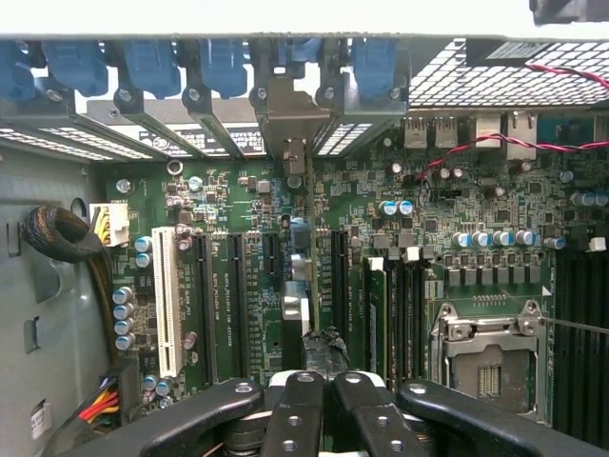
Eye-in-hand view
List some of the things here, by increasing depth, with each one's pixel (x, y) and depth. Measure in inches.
1. blue plastic latch: [151, 65]; 3.9 in
2. blue plastic latch: [80, 66]; 3.9 in
3. blue plastic latch: [373, 60]; 4.0 in
4. blue plastic latch: [223, 71]; 4.1 in
5. blue plastic latch: [305, 50]; 4.2 in
6. black braided cable: [55, 232]; 6.3 in
7. white expansion slot: [164, 242]; 8.3 in
8. silver capacitor: [122, 311]; 8.5 in
9. silver capacitor: [122, 327]; 8.5 in
10. silver capacitor: [121, 295]; 8.5 in
11. silver capacitor: [125, 342]; 8.5 in
12. silver capacitor: [149, 382]; 8.7 in
13. black expansion slot: [202, 244]; 8.7 in
14. silver capacitor: [164, 387]; 8.7 in
15. silver capacitor: [189, 339]; 8.8 in
16. black expansion slot: [272, 267]; 8.8 in
17. black expansion slot: [235, 242]; 8.8 in
18. green motherboard: [388, 248]; 8.9 in
19. black expansion slot: [340, 290]; 8.9 in

